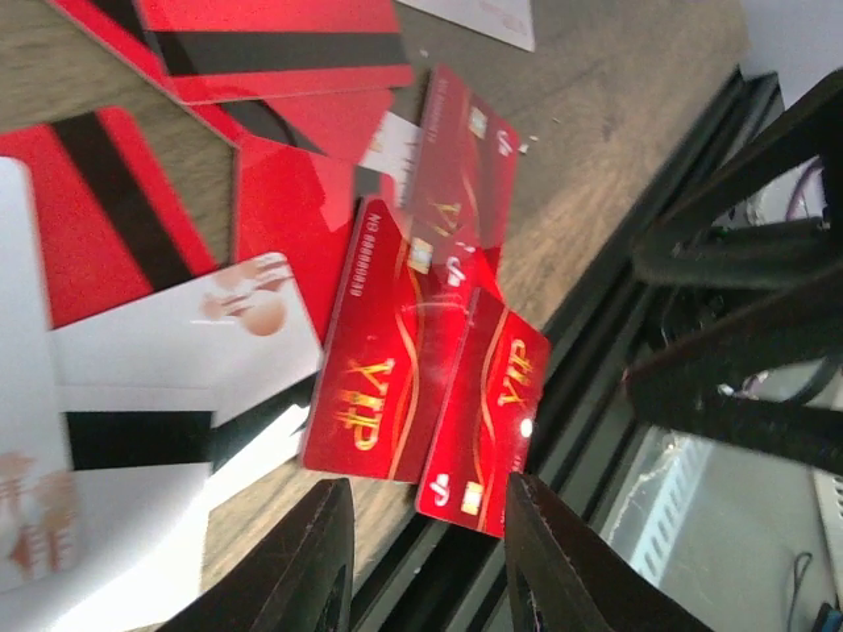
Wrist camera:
If one person said the white card seen at (40, 503) is left of the red VIP card seen at (484, 431) and another said the red VIP card seen at (484, 431) is left of the white card seen at (40, 503), which claim would be wrong, the second claim or the first claim?

the second claim

Suppose someone rolled the white card seen at (40, 503) directly at the red VIP card seen at (484, 431). Would it head toward the right or left of the photo?

right

